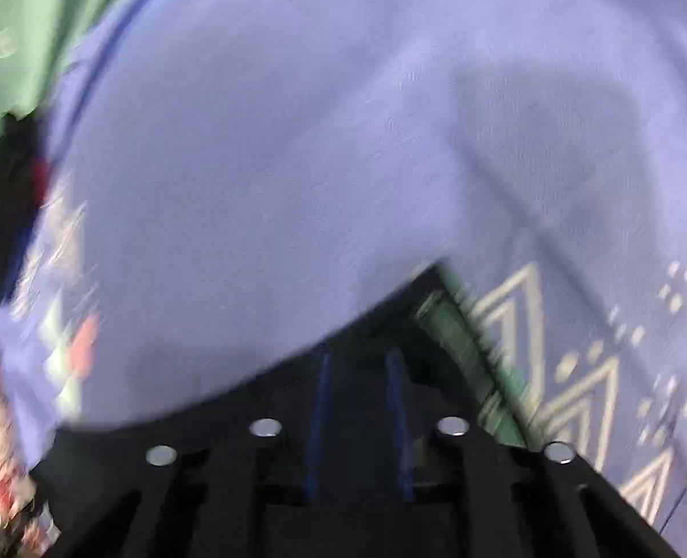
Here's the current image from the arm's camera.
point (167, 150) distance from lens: 0.24 m.
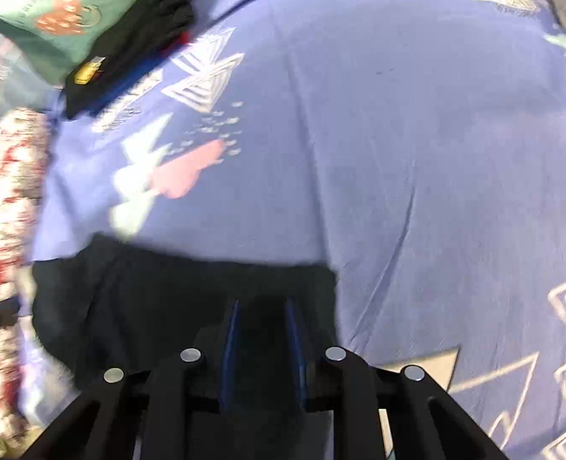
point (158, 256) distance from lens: 0.19 m.
